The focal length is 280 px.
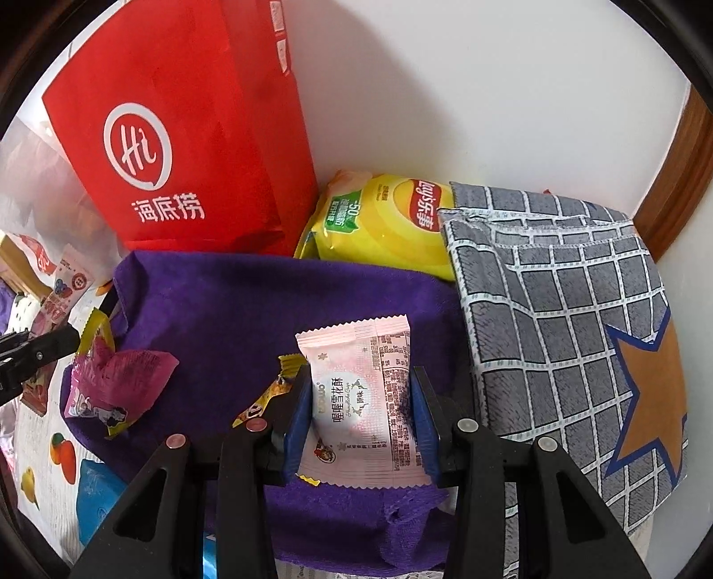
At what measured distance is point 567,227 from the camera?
0.20m

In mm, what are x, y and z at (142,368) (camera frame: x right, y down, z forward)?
(-174, 52, 162)

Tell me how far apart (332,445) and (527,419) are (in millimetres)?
108

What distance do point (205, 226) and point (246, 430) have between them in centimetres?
18.9

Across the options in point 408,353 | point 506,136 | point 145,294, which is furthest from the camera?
point 145,294

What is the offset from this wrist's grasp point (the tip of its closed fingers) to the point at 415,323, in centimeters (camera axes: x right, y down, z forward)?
(3.6, -2.3, 5.6)

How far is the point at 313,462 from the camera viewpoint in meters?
0.09

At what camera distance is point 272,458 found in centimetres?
6.6

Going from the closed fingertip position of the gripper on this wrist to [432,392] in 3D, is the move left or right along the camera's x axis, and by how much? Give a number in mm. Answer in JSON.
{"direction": "right", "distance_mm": 24}

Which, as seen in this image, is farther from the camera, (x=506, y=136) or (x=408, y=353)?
(x=506, y=136)

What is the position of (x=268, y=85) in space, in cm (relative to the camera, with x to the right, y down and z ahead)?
(-6.1, -14.2, 12.9)

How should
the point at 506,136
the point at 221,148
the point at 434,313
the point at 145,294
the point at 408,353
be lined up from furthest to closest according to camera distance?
the point at 145,294
the point at 506,136
the point at 434,313
the point at 221,148
the point at 408,353

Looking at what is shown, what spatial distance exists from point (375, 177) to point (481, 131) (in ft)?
0.39

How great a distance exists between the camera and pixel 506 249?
20.3 centimetres

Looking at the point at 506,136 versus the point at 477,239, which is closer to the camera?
the point at 477,239

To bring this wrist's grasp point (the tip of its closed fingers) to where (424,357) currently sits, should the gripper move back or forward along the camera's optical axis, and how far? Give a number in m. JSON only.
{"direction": "forward", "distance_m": 0.038}

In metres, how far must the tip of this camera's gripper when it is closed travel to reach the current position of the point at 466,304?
0.08

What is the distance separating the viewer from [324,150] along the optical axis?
24.9cm

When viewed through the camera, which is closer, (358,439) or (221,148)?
(358,439)

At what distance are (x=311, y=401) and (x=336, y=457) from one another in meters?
0.03

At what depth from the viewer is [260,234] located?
0.662ft

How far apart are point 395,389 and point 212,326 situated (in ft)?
0.59

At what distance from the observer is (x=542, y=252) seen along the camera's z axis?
198 millimetres

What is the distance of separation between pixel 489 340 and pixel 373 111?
21.9cm

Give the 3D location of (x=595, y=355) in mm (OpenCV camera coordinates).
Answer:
(193, 44, 163)

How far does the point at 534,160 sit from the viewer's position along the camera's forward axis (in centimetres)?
22.5

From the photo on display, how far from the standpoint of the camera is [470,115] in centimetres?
20.1
